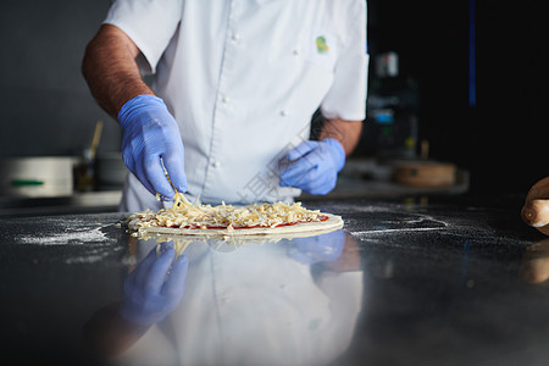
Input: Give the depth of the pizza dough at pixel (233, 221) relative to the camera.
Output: Approximately 1.036 m
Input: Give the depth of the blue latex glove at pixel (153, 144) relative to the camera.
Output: Approximately 1.088 m
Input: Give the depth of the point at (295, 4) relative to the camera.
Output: Approximately 1.322 m
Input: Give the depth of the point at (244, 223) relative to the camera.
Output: Approximately 1.031 m
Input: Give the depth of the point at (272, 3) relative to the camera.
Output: Approximately 1.287 m
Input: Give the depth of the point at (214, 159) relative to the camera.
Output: Approximately 1.296 m
